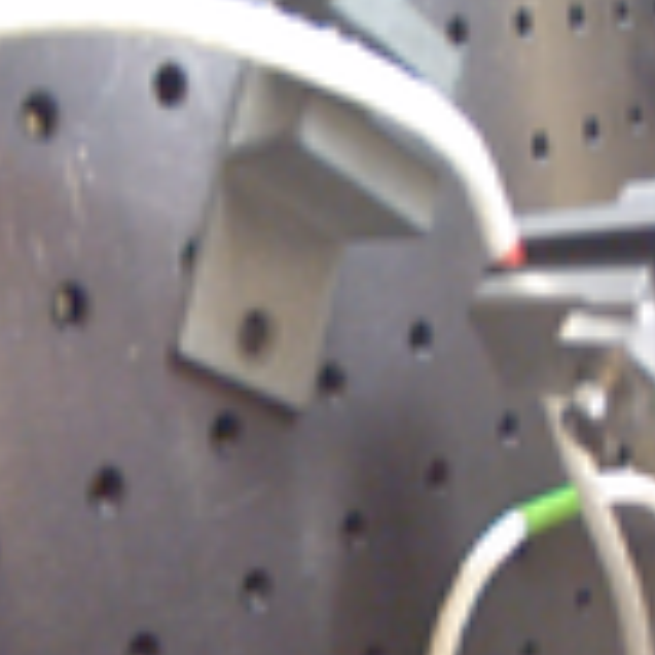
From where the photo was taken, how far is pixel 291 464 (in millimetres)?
151

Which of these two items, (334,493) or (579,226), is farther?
(334,493)

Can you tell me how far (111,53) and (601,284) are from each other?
8.7cm

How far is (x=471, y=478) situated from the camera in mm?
182

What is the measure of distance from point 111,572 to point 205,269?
0.04 meters

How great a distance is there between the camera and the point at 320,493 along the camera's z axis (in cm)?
15.6

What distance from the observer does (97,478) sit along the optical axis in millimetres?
136

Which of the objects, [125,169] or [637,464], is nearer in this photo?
[125,169]

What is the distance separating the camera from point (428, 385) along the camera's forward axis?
0.566 feet

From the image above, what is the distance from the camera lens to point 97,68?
0.411 ft

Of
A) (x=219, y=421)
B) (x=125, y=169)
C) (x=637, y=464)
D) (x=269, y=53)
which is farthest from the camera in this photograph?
(x=637, y=464)

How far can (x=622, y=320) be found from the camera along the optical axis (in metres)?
0.10

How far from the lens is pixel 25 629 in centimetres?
12.0

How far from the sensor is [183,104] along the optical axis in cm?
13.6

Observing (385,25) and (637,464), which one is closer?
(385,25)

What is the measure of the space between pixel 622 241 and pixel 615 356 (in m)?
0.02

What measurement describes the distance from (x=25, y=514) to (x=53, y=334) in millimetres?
24

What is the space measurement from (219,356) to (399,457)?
0.05 meters

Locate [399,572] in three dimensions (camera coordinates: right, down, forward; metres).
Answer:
(0.016, 0.042, 0.169)

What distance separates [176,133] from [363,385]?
0.186ft

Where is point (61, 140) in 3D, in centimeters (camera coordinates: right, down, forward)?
(-4.5, -2.4, 12.2)

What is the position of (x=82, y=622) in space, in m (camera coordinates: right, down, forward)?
(-0.044, 0.040, 0.126)

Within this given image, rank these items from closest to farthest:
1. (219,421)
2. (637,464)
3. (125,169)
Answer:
1. (125,169)
2. (219,421)
3. (637,464)
